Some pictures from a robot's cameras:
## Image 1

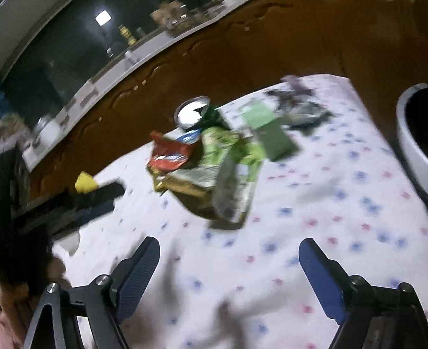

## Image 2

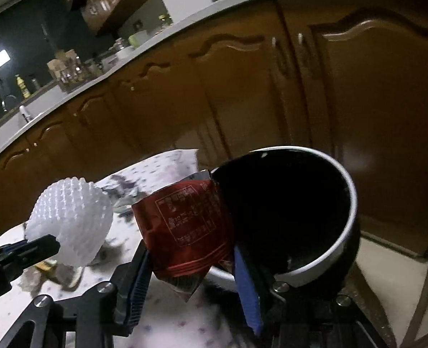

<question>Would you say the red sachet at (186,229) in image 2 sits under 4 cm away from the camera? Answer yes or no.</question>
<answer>No.</answer>
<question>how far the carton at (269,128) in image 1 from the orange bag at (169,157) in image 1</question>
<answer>That's roughly 11.6 cm.</answer>
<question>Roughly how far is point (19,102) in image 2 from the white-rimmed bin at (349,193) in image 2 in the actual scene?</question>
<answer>I'd say 219.7 cm.</answer>
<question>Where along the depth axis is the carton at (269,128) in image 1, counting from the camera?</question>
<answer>It's 20.5 cm away.</answer>
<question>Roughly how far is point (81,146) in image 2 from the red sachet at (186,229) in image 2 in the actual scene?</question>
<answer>I get 154.6 cm.</answer>
